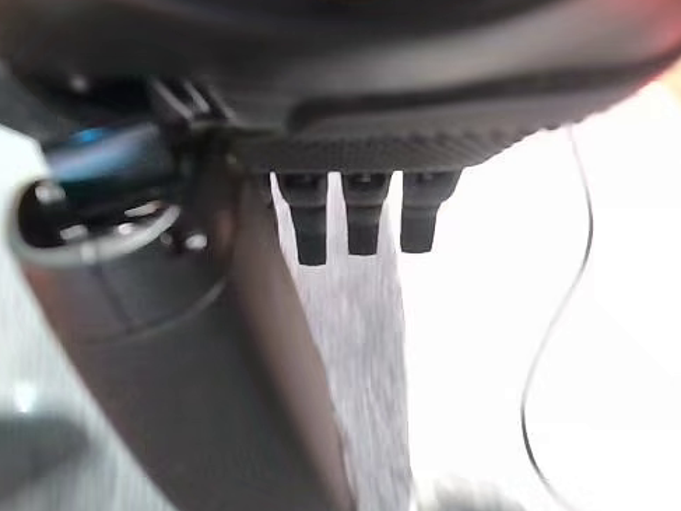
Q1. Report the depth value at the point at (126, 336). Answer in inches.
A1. 2.1 inches.

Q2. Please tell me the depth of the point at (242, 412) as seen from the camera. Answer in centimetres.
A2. 6.7 centimetres.

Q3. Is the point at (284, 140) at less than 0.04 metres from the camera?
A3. No.

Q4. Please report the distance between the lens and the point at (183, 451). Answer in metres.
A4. 0.068 metres.

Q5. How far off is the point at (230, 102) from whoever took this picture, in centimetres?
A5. 5.3 centimetres.

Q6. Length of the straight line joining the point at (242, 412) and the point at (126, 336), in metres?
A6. 0.023 metres.

